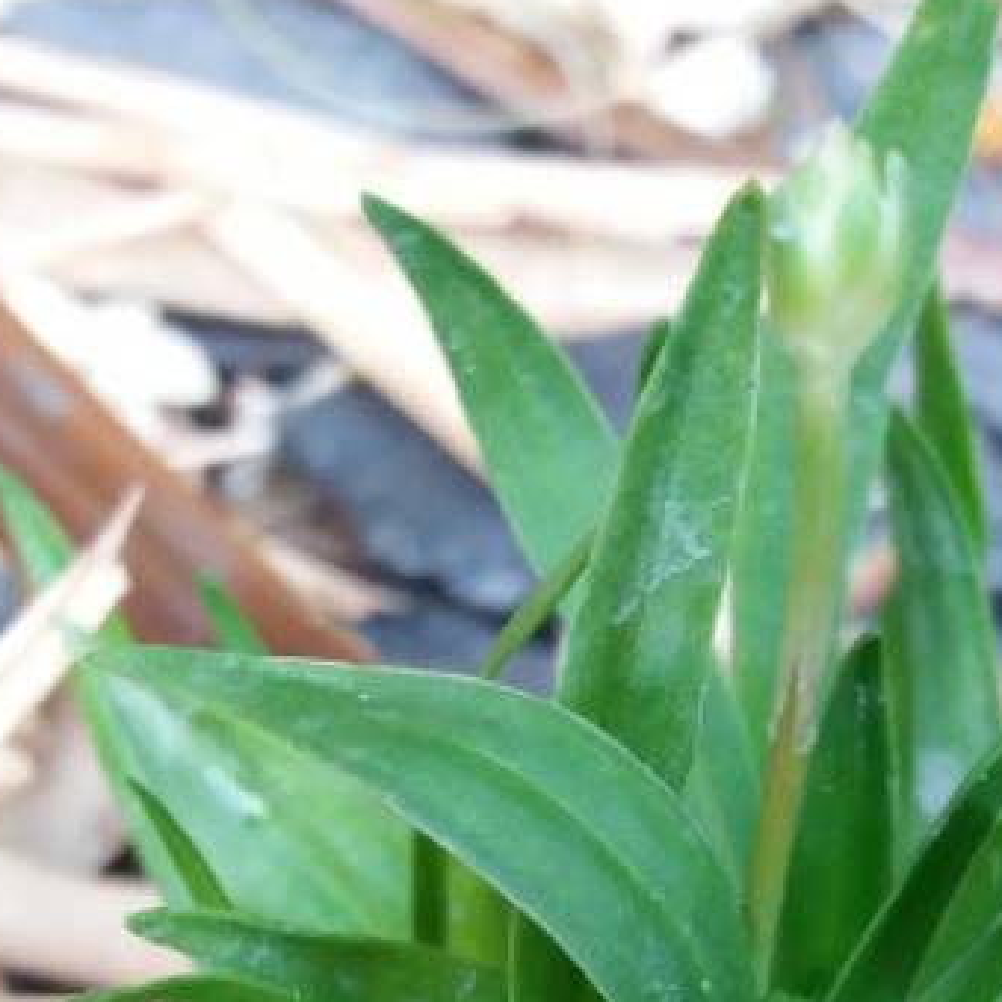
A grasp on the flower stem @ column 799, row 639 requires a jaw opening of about 3 mm.
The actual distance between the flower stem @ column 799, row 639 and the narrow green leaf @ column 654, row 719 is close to 12 mm.
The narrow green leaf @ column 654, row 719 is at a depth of 235 mm.
